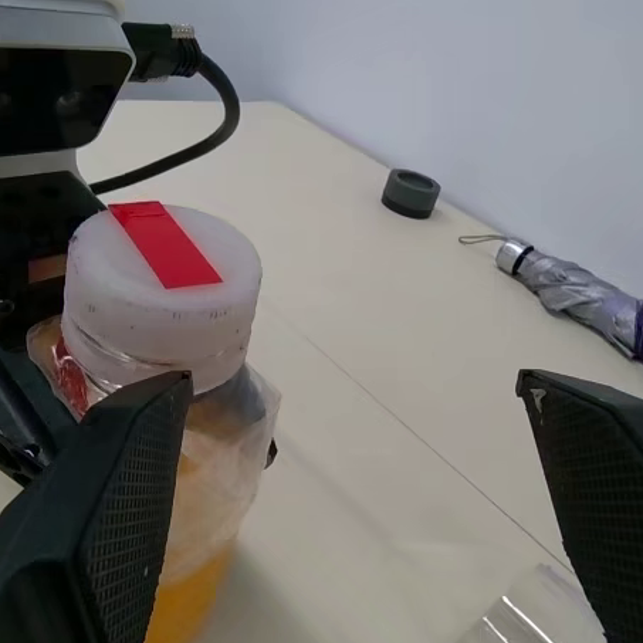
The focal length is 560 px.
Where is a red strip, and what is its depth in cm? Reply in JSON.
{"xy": [156, 234], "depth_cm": 12.3}
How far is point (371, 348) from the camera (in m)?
0.439
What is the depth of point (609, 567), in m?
0.074
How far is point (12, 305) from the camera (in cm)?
14.6
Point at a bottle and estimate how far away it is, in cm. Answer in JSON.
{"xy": [162, 278], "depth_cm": 11.2}
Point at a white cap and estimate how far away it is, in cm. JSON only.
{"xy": [131, 328], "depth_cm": 11.0}
